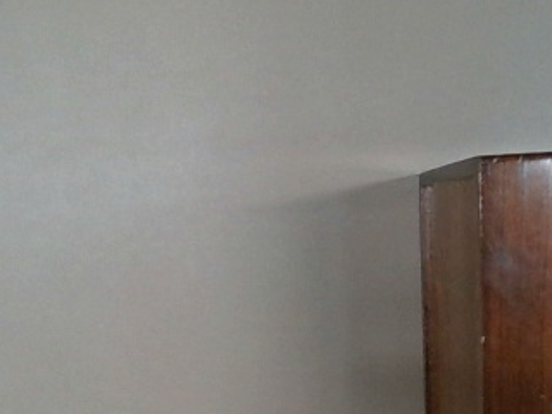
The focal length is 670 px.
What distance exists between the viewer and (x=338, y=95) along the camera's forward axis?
24.71 inches

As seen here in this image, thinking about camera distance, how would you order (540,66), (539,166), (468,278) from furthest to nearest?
(540,66), (468,278), (539,166)

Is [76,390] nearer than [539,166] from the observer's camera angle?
No

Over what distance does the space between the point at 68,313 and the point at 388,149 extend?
0.342 m

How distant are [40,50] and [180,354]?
1.026ft

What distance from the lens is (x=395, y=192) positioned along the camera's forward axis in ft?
2.051

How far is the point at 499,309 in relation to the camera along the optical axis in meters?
0.409

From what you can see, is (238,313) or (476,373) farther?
(238,313)

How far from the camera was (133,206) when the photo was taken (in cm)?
63.5

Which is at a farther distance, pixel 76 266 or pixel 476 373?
pixel 76 266

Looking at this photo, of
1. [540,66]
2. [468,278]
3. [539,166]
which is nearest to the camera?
[539,166]

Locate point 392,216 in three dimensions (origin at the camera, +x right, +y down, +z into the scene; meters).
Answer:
(0.107, 0.010, 0.625)

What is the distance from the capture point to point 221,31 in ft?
2.074

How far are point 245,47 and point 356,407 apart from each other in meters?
0.352

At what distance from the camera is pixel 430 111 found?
2.048 ft

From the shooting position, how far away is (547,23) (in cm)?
62.1

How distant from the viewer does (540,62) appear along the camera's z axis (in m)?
0.621

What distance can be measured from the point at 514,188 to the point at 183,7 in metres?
0.362

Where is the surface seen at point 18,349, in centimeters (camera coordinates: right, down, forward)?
(-25.4, 13.9, 63.8)

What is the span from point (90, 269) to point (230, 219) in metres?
0.143

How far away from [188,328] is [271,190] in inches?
6.03

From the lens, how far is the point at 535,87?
2.037ft

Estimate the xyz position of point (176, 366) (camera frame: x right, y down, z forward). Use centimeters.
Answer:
(-9.6, 15.5, 63.3)
